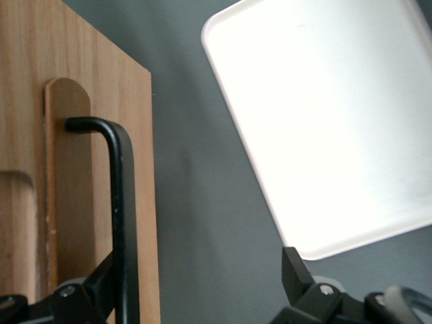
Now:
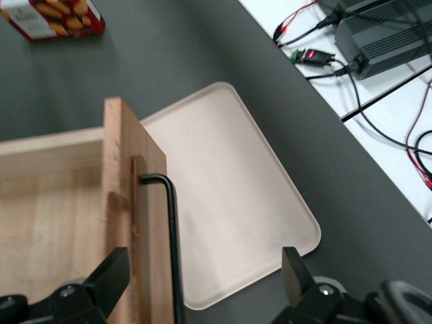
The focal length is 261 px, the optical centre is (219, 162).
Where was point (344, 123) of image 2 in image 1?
out of view
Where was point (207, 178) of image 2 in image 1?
[328, 96]
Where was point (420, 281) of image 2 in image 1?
out of view
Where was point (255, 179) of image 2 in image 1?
[401, 103]
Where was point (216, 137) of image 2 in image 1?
[346, 35]
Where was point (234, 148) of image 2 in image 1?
[374, 54]
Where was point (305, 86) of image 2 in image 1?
out of view
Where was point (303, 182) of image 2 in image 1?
out of view
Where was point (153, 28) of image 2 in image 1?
out of view
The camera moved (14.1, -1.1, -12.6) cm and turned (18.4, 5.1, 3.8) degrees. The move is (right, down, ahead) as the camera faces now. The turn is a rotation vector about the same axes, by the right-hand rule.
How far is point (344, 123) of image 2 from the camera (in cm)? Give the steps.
Same point in image 1: out of view, so can't triangulate
Estimated depth ≈ 51.1 cm
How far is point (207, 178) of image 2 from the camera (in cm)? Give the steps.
Same point in image 1: (328, 96)
Lens distortion: small
Corrected for the turn = (328, 96) rotated by (-18.4, -5.1, -3.8) degrees = (297, 176)
Shift in x = 297 - 207 = 90 px
Pixels from centre = 297 - 219 = 78 px
Depth = (focal length × move right - pixels from centre × move ahead) / shift = (261 × 14.1 - 78 × (-12.6)) / 90 = (3680.1 - (-982.8)) / 90 = 4662.9 / 90 = 51.8 cm
